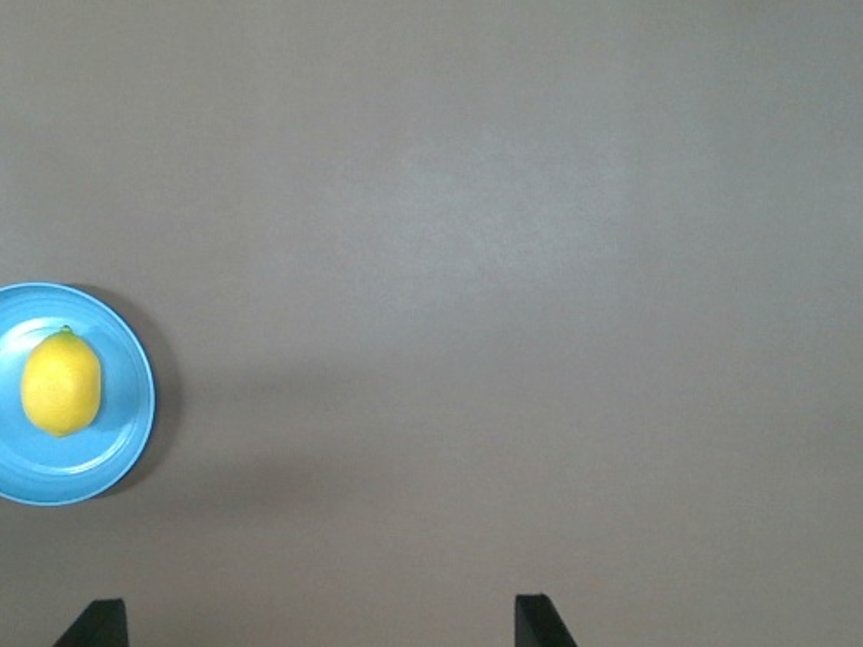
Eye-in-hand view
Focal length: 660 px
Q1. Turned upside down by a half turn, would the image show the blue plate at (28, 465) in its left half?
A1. No.

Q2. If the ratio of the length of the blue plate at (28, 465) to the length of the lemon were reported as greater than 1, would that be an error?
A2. No.

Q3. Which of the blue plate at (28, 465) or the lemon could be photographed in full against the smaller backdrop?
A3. The lemon.

